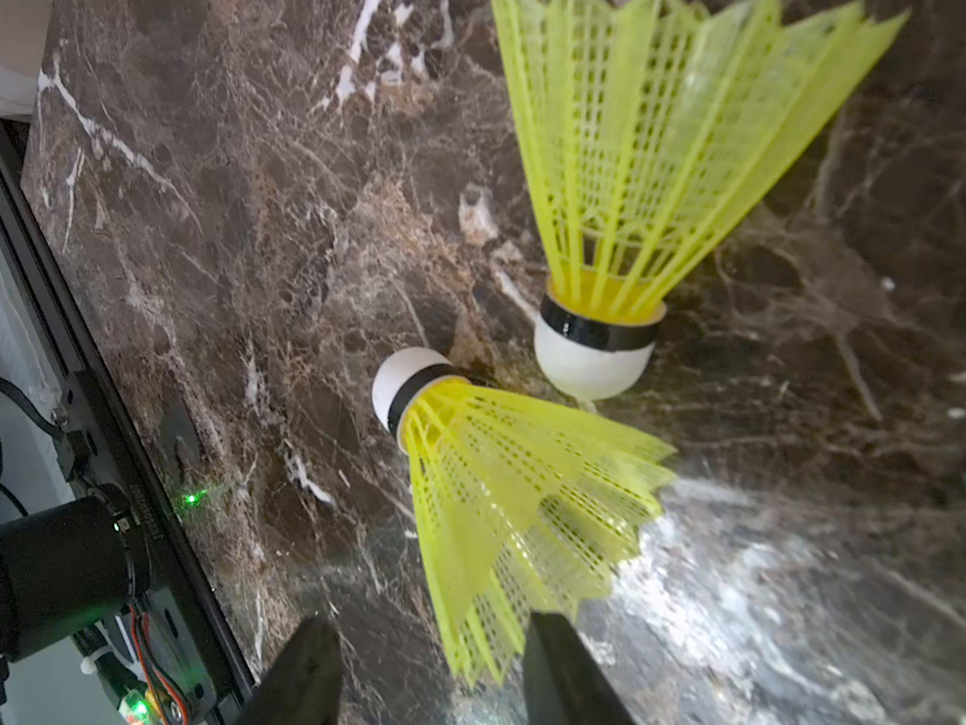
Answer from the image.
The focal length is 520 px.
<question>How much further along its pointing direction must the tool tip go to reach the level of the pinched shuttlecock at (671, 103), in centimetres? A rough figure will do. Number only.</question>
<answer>2</answer>
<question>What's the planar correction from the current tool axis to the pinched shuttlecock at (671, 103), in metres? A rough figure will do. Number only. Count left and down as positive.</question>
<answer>(-0.03, -0.08)</answer>
